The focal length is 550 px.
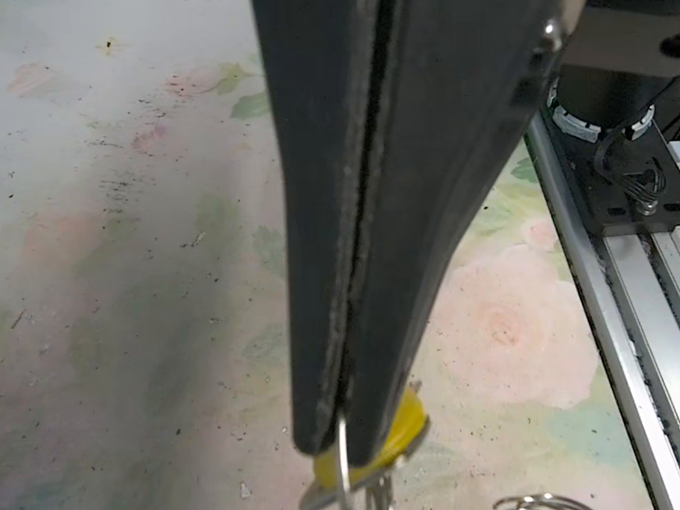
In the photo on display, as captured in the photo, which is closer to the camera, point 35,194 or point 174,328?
point 174,328

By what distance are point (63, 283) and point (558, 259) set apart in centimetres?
29.0

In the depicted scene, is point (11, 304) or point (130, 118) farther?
point (130, 118)

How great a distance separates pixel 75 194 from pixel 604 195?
33.5cm

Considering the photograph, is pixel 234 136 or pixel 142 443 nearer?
pixel 142 443

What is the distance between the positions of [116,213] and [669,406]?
337 millimetres

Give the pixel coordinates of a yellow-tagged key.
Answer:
[403,431]

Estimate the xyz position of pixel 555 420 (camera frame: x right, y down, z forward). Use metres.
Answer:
(0.107, 0.077, 0.262)

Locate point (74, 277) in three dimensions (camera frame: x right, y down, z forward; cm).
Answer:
(-15.4, 1.3, 33.6)

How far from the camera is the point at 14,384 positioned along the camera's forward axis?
0.296 metres

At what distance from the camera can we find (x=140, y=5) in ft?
1.693

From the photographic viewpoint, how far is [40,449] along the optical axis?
0.898 ft

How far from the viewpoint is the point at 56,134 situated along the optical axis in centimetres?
41.6

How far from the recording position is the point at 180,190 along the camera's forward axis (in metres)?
0.373

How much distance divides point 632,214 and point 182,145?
0.300m

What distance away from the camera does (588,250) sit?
0.321 meters

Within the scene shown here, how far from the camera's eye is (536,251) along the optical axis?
32.4 centimetres

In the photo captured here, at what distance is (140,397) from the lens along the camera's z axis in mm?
286
